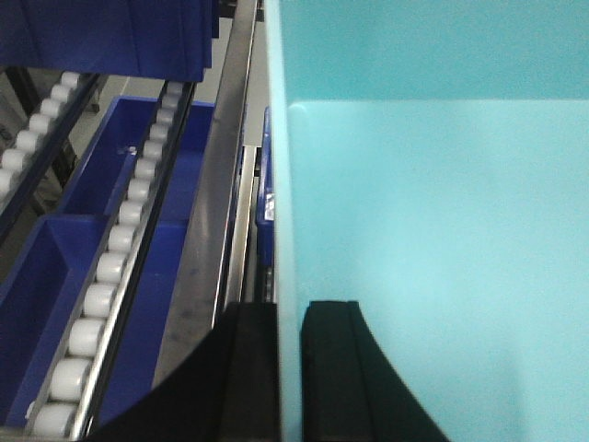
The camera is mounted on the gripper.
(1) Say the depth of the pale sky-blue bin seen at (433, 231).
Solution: 0.207 m
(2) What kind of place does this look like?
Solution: It looks like an industrial or warehouse workspace with metal rails and rows of white rollers.
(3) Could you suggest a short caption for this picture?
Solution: Pale blue bin beside roller tracks
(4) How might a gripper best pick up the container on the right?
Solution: Grip it firmly by its rim and keep it level
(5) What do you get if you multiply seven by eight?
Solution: Seven times eight is fifty-six.
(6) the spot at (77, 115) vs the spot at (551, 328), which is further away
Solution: the spot at (77, 115)
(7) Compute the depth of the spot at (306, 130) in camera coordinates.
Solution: 0.235 m
